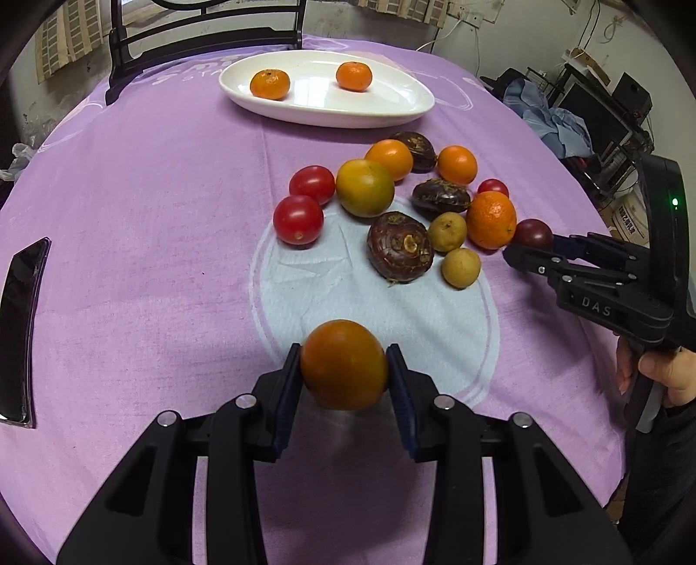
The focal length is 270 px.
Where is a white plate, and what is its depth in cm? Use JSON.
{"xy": [395, 98], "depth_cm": 27.6}
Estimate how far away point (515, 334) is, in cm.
15.6
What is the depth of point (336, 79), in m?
0.262
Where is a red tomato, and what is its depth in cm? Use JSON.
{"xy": [298, 216], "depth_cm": 14.1}
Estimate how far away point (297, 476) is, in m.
0.100
